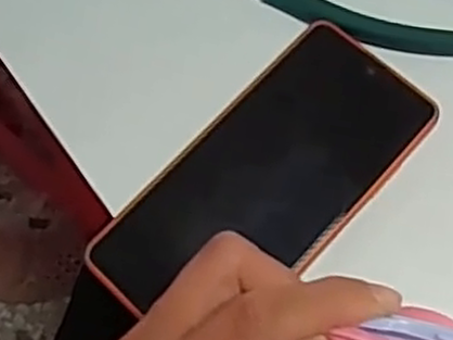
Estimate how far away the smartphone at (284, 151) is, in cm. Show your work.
Edge pixels: (135, 316), (388, 68)
Actual size parallel to the image plane: about 16.2 cm
Size in pixels = sqrt((388 - 135)^2 + (316 - 68)^2) = 354 px
Focal length: about 800 px
Distance from the camera = focal length * actual size / size in pixels = 800 * 16.2 / 354 = 36.6 cm
